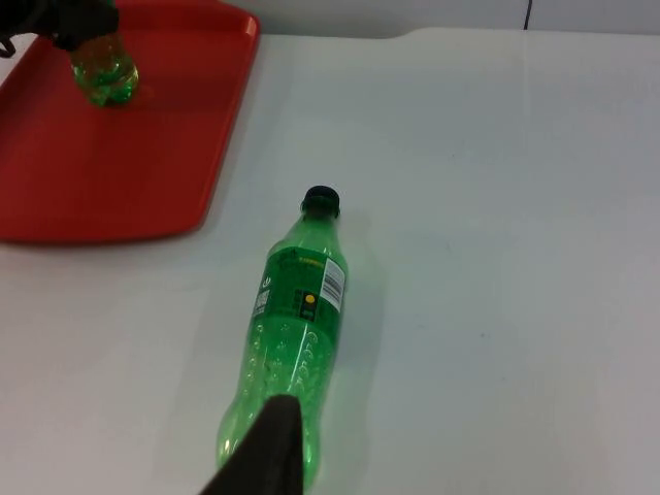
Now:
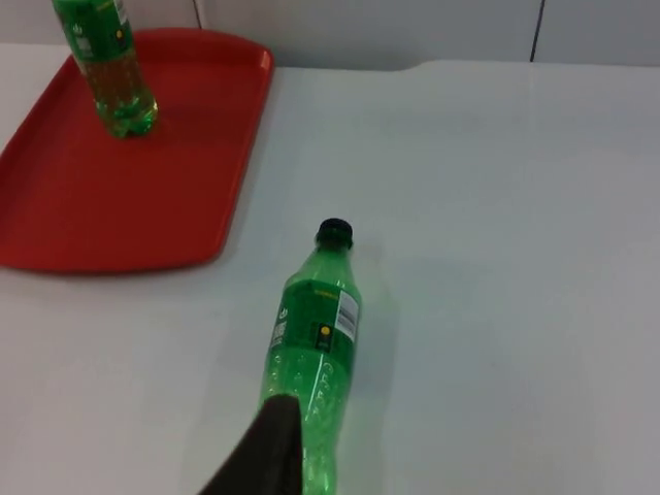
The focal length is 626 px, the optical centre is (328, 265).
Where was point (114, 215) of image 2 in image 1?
[93, 183]
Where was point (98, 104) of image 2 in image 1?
[76, 70]
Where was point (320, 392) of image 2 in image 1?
[304, 362]
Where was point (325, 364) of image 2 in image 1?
[309, 333]
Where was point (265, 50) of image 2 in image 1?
[251, 16]
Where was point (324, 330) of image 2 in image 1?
[308, 298]
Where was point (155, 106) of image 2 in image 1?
[135, 73]
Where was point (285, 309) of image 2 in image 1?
[268, 278]
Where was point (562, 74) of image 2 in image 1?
[556, 43]
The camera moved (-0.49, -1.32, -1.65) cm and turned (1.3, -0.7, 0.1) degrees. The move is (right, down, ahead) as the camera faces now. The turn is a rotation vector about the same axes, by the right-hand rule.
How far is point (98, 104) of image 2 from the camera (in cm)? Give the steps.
Match in image 1: (76, 70)
Lens distortion: small
Without the rotation = (76, 70) rotated by (-1.3, 0.7, -0.1) degrees = (86, 87)
Shift in y = 87 - 104 = -17 px
Pixels from centre = 87 - 265 = -178 px
Depth = (focal length * move down - pixels from centre * move ahead) / shift = (626 * (-1.32) - (-178) * (-1.65)) / (-17) = (-826.32 - 293.7) / (-17) = -1120.02 / (-17) = 65.9 cm
